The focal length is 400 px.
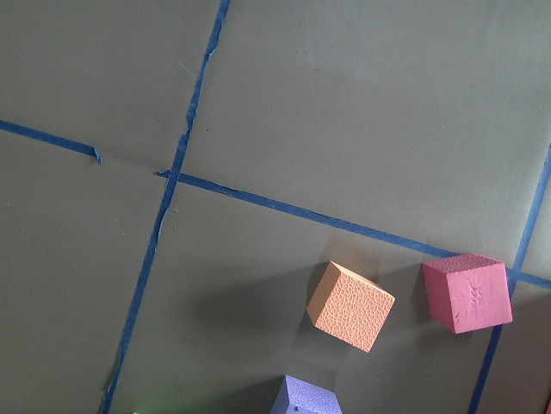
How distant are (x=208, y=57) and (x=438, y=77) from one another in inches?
9.98

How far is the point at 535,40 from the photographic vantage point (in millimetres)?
444

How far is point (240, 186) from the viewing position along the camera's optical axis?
0.436 metres

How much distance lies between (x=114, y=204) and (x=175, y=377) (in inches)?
7.91

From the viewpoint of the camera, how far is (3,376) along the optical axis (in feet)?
1.418

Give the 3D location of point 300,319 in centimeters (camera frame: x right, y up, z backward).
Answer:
(2.6, -12.7, -44.4)

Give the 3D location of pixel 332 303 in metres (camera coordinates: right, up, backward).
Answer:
(0.054, -0.094, -0.383)

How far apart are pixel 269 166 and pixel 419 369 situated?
285mm

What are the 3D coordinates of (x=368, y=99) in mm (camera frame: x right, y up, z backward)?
(101, 117, -439)

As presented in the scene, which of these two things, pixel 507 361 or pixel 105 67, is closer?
pixel 105 67

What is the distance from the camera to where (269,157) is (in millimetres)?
436

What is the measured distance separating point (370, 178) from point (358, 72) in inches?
4.60

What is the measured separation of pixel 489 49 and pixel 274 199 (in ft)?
0.958

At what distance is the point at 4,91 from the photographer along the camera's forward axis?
16.62 inches

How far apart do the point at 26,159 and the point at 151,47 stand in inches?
7.07

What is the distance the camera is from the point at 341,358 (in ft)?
1.467

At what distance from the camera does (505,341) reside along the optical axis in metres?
0.455

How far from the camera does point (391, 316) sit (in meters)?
0.448

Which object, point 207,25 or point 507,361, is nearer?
point 207,25

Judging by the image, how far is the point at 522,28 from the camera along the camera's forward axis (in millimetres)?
443
